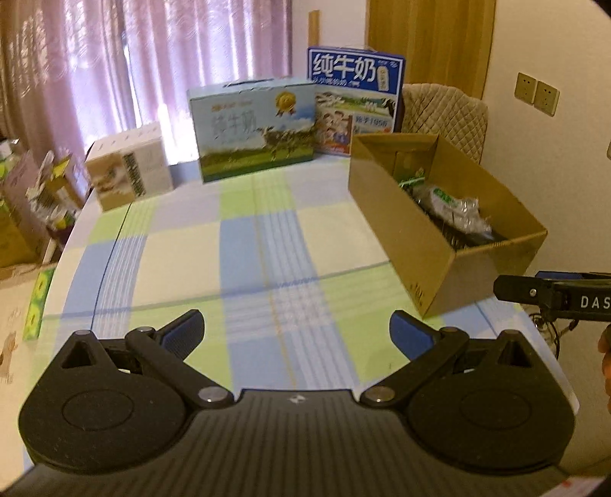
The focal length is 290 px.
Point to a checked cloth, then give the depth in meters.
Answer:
(260, 245), 0.476 meters

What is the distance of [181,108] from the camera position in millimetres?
1309

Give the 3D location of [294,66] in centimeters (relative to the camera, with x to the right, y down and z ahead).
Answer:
(-1.6, -89.5, 124.8)

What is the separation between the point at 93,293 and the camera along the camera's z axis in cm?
38.6

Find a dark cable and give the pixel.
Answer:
[463, 233]

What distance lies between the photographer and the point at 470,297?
357 millimetres

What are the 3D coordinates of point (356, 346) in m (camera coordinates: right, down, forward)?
(0.074, 0.131, 0.339)

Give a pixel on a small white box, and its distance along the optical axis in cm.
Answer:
[129, 172], 51.9 cm

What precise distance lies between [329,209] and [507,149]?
73.1cm

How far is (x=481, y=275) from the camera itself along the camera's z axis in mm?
322

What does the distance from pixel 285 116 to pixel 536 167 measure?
787 millimetres

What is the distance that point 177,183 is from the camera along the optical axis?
2.045 feet

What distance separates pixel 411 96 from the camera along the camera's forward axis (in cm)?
66.8

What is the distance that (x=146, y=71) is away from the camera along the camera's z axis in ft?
3.63

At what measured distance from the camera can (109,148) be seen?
1.618ft

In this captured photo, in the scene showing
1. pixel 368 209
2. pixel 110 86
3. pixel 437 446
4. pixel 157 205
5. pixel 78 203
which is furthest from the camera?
pixel 110 86

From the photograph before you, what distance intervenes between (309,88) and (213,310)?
48.7 cm

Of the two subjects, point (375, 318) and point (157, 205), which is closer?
point (375, 318)

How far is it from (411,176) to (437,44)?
46.9 centimetres

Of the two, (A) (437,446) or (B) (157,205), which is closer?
(A) (437,446)
